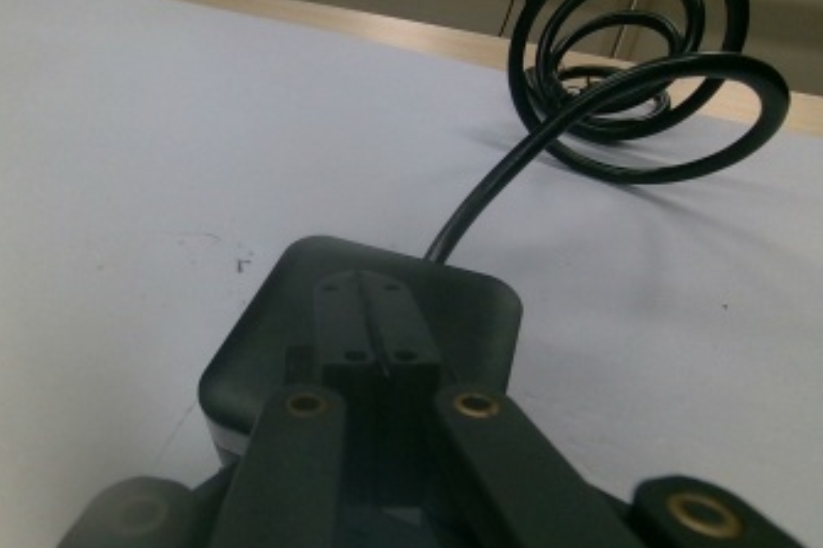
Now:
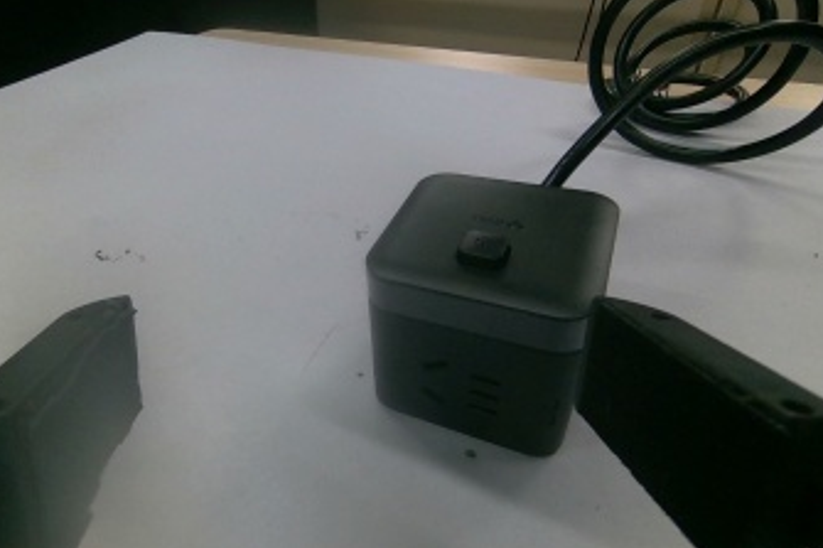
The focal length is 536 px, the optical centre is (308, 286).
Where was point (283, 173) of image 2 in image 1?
[162, 175]
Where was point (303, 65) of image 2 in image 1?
[202, 26]
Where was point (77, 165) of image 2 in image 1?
out of view
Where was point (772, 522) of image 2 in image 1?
on the gripper
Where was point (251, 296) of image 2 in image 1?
[104, 351]
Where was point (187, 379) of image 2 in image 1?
[11, 476]
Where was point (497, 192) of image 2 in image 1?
[376, 275]
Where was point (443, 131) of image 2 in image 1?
[350, 125]
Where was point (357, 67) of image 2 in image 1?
[262, 34]
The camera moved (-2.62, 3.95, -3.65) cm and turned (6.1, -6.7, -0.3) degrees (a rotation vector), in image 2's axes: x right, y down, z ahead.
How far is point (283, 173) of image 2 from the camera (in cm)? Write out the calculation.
In image 1: (162, 175)
Lens distortion: small
Without the rotation = (162, 175) rotated by (-6.1, 6.7, 0.3) degrees = (230, 235)
Shift in y = 235 − 173 = 62 px
Pixels from centre = 235 − 286 = -51 px
Depth = (focal length × move down − pixels from centre × move ahead) ÷ shift = (536 × 3.95 − (-51) × (-3.65)) ÷ 62 = (2117.2 − 186.15) ÷ 62 = 1931.05 ÷ 62 = 31.1 cm
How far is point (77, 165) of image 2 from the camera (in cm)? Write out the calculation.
In image 1: out of view, so can't triangulate
Depth by eye ≈ 36.1 cm
